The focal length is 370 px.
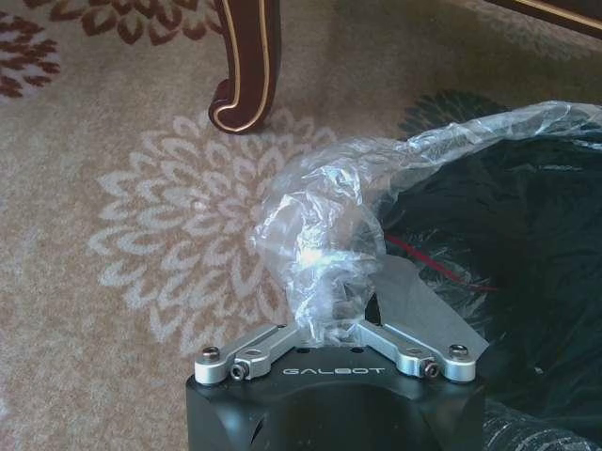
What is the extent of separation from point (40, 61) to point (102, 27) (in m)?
0.13

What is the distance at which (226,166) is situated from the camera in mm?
584

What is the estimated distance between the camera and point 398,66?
2.653ft

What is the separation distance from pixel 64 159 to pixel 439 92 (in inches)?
28.46

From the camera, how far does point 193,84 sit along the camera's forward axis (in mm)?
648

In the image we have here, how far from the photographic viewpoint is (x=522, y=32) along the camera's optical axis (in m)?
1.01

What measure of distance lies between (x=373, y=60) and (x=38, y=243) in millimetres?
706

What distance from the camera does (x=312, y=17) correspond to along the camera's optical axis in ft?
2.69

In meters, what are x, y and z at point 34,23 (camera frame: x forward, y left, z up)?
(0.629, 0.460, 0.356)

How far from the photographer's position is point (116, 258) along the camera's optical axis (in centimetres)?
47.9

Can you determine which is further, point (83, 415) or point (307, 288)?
point (83, 415)

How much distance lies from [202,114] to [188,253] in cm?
25.6

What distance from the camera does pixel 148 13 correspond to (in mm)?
705

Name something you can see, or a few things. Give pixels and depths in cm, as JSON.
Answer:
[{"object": "curved table leg", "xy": [246, 66], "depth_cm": 50.2}, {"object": "crinkled bag", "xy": [324, 235], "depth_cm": 15.3}]

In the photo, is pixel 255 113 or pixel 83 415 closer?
pixel 83 415

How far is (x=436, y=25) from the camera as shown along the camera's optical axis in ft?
3.03

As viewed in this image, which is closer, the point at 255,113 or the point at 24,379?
the point at 24,379

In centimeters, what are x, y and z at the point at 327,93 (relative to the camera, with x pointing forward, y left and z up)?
(71.7, -4.8, 26.8)
